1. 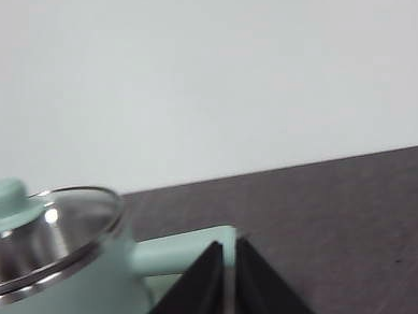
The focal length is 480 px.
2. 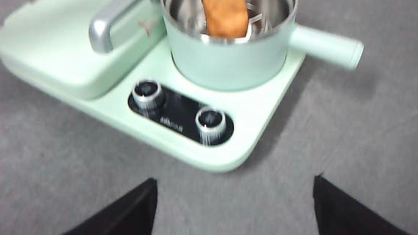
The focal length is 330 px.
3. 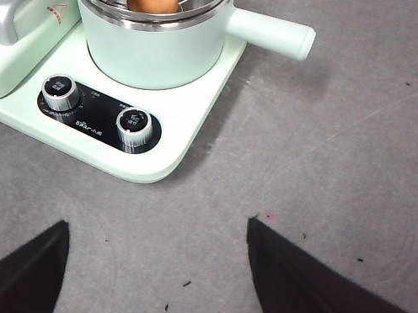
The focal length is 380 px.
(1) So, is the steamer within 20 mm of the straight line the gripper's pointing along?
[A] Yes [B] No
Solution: B
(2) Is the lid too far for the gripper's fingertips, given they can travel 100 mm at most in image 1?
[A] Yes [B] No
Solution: A
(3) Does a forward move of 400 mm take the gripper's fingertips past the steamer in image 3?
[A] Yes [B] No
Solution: A
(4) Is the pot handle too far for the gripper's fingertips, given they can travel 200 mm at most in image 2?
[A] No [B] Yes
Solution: B
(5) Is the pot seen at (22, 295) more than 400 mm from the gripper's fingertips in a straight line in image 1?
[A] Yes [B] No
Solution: B
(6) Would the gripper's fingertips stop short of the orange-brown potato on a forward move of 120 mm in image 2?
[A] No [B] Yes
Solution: B
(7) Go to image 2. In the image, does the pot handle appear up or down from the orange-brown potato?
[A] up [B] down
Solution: B
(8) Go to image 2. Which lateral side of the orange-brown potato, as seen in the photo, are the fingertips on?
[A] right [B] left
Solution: A
